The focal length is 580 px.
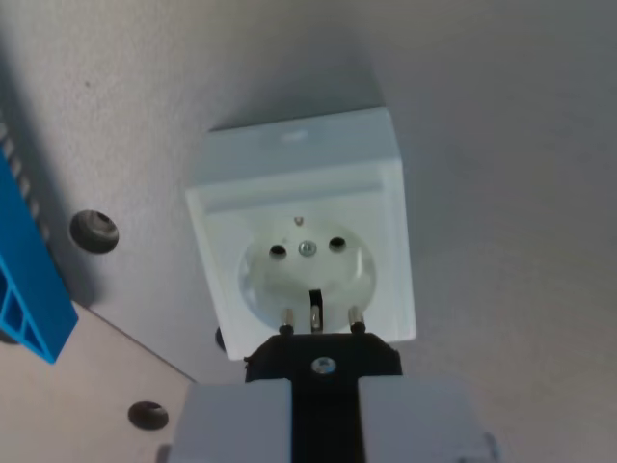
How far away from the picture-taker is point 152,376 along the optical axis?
0.824ft

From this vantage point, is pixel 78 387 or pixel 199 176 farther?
pixel 78 387

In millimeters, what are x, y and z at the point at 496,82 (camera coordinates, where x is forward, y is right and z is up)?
(192, 61, 50)

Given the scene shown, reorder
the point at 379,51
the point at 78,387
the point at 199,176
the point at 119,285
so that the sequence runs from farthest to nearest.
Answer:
the point at 78,387 > the point at 119,285 > the point at 379,51 > the point at 199,176

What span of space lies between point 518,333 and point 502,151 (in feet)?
0.255

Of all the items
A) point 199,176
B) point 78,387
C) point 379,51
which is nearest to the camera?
point 199,176

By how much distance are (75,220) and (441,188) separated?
0.132 meters

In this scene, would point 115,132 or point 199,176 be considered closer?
point 199,176

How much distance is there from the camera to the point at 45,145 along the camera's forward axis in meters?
0.205

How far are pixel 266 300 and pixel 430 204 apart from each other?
72 millimetres

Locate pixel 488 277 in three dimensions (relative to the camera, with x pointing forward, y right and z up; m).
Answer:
(0.226, 0.069, -0.014)

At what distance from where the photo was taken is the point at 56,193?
0.213m

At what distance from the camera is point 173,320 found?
0.238 meters

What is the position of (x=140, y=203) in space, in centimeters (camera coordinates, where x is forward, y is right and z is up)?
(21.4, -5.9, 1.3)

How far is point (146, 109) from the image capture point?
0.652 feet

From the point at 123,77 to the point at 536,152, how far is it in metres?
0.139

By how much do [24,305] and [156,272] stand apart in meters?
0.047

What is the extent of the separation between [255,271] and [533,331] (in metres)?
0.124

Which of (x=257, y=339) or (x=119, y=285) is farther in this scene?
(x=119, y=285)

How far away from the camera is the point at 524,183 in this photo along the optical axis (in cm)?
20.8

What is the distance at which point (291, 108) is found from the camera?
0.647 ft

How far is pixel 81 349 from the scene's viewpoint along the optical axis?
245 mm

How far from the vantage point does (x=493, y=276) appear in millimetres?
226
